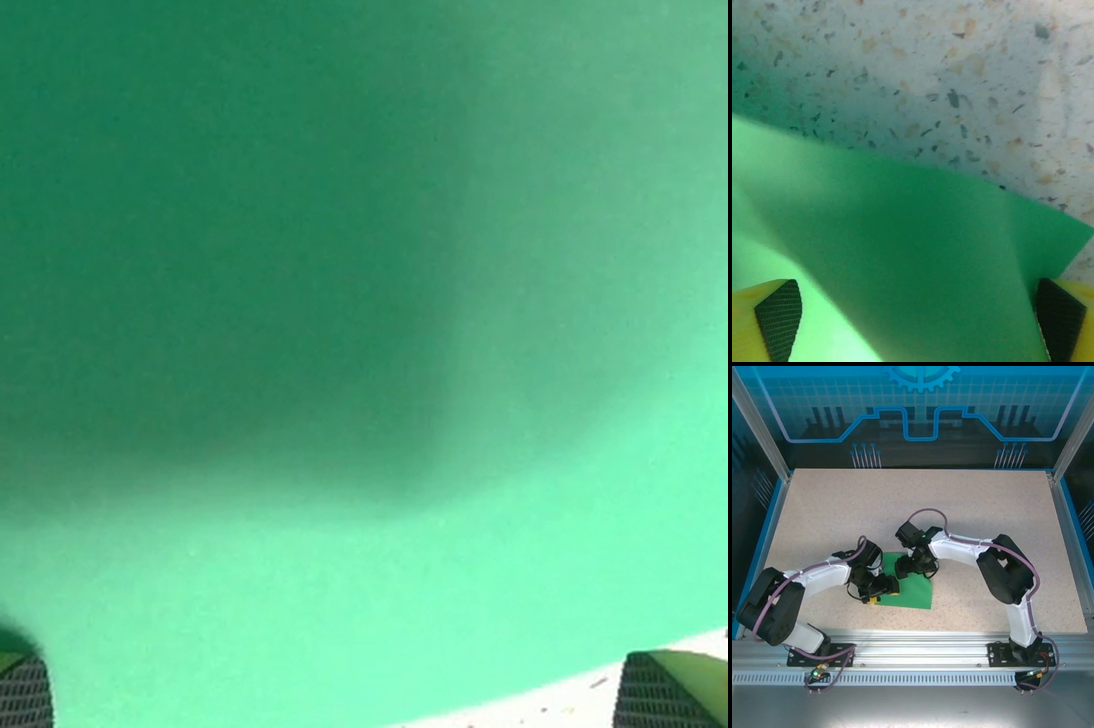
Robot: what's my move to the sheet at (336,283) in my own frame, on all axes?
Should be 0.0 inches right, 1.7 inches up and 0.4 inches forward.

